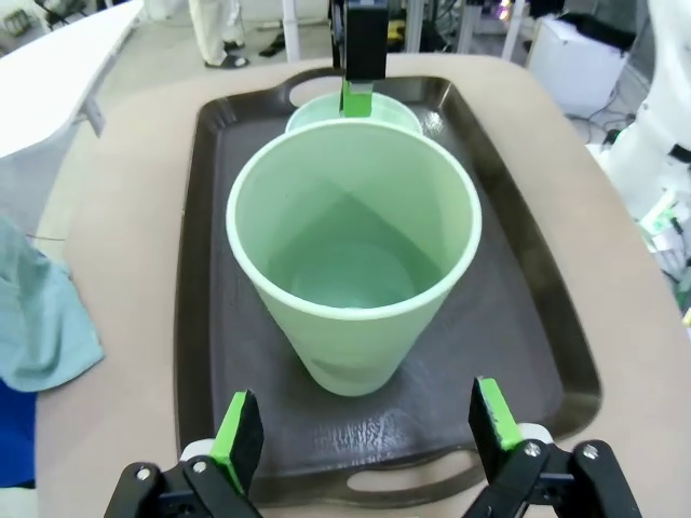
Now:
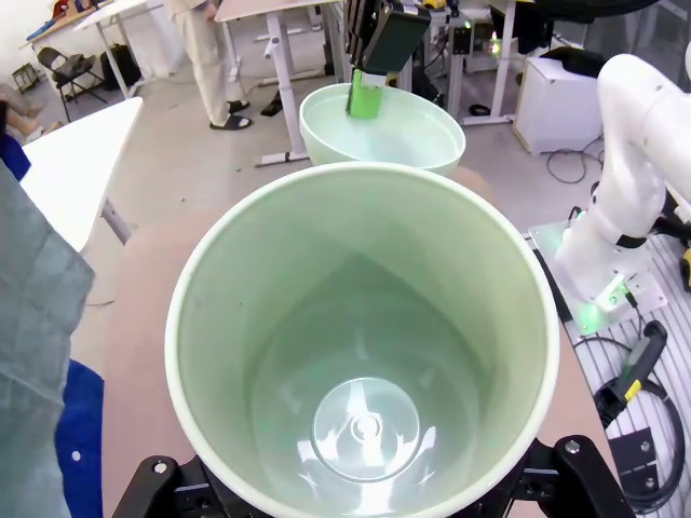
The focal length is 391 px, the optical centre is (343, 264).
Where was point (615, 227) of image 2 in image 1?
[670, 134]
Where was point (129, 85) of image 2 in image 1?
hidden
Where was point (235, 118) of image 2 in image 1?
[232, 57]
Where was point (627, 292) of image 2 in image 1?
[672, 218]
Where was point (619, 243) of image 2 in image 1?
[671, 153]
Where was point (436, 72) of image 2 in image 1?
[443, 29]
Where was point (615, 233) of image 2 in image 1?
[669, 141]
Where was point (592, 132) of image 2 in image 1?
[600, 100]
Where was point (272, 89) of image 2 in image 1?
[272, 33]
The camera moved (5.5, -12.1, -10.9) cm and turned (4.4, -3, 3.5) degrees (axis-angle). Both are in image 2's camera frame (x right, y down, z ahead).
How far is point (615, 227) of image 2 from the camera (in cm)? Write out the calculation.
Same point in image 1: (670, 134)
Lens distortion: too large to triangulate
Depth by eye ≈ 47.8 cm
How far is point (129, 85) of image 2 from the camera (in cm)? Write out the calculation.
Same point in image 1: hidden, so can't triangulate
Depth by eye ≈ 308.8 cm
